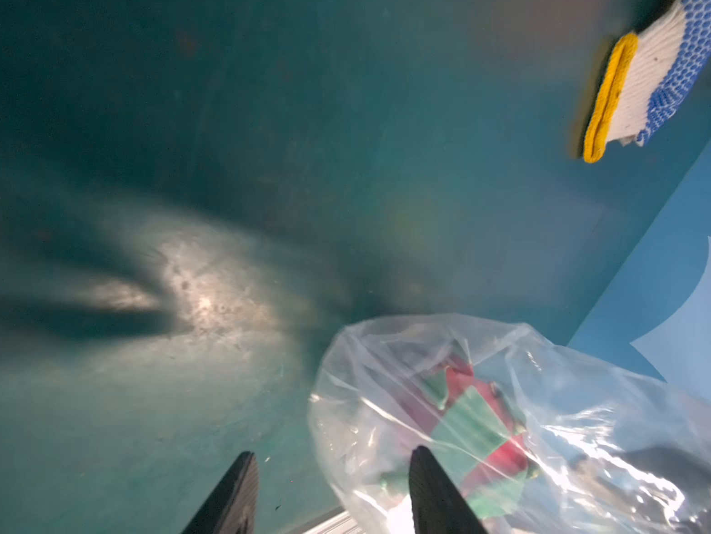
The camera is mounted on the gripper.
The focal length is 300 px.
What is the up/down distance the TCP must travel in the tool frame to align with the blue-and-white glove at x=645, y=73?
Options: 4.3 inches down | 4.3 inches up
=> 4.3 inches up
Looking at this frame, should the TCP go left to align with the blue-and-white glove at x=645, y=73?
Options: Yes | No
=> No
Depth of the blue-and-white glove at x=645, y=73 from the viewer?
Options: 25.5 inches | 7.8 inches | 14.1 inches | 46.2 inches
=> 7.8 inches
